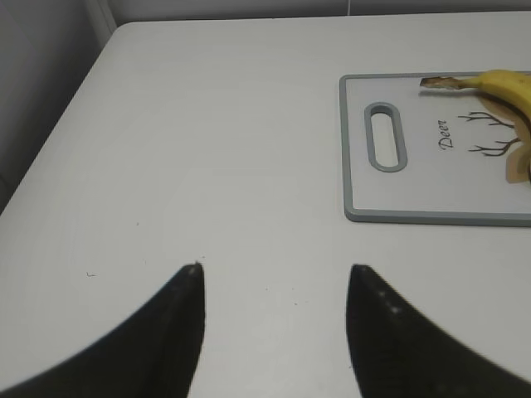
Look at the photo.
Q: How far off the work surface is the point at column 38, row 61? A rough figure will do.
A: 3 cm
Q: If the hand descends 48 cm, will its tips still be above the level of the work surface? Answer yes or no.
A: No
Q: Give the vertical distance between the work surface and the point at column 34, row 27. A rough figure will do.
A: 7 cm
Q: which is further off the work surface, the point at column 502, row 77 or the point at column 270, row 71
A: The point at column 502, row 77
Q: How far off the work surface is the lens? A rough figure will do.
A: 34 cm
